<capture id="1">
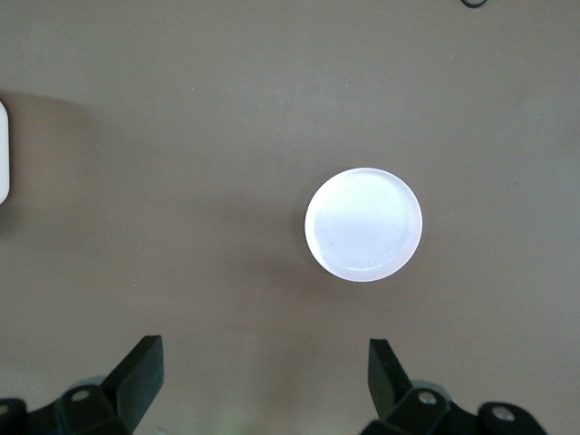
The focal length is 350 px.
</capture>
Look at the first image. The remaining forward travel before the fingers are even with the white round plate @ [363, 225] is 41 cm.
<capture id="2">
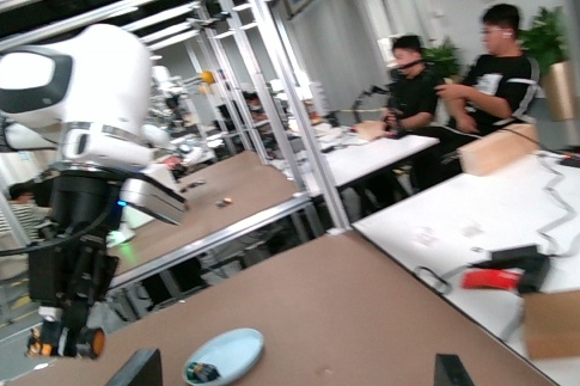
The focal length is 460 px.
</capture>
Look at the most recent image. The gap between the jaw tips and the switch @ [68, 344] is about 41 cm.
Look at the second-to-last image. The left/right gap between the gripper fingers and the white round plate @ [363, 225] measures 13 cm right.
